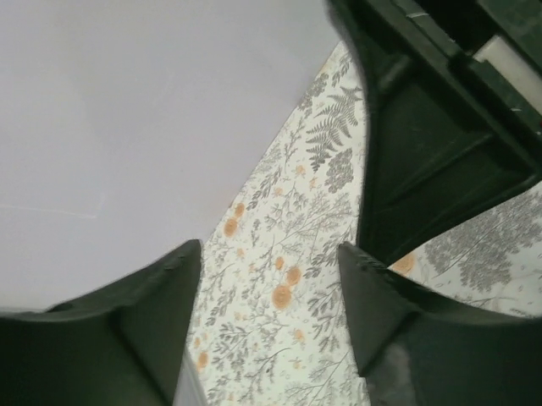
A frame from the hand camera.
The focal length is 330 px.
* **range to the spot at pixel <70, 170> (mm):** 501
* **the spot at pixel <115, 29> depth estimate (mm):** 433
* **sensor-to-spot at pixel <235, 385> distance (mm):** 548
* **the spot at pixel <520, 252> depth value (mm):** 332
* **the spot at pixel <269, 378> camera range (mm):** 503
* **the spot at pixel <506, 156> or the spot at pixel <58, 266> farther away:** spot at pixel <58, 266>
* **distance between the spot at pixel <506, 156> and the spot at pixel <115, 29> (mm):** 482
